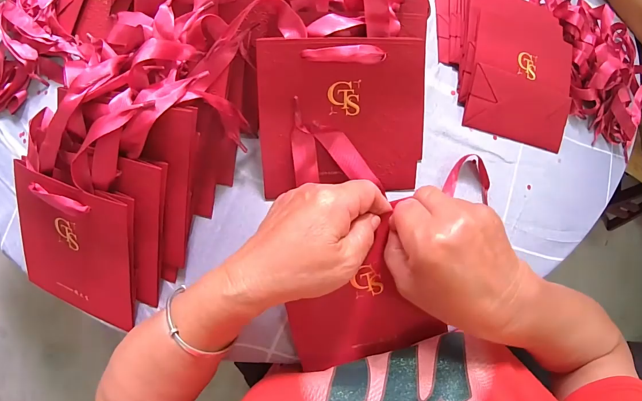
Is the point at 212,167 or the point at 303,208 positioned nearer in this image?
the point at 303,208

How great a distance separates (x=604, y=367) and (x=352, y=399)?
22.5 cm

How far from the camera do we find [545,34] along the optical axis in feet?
1.06

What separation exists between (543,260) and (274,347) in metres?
0.29

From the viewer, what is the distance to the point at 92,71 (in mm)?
218

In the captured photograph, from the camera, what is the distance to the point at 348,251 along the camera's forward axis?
0.22 m

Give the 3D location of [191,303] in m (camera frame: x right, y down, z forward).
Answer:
(-0.086, 0.070, 0.219)

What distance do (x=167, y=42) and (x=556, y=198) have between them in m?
0.42

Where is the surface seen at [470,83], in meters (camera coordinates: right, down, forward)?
(0.155, -0.119, 0.328)

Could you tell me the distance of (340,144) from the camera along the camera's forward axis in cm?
29.2

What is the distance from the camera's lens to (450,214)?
0.20m

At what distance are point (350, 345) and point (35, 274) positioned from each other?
1.049 feet

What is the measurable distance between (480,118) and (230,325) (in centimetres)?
30.6

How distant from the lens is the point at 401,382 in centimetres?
24.8

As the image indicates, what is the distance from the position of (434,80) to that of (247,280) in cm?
27.8

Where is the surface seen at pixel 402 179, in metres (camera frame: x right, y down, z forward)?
(0.072, -0.018, 0.306)

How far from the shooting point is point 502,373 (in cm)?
21.9

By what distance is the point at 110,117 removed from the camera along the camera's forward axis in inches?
8.30

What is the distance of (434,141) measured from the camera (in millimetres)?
336
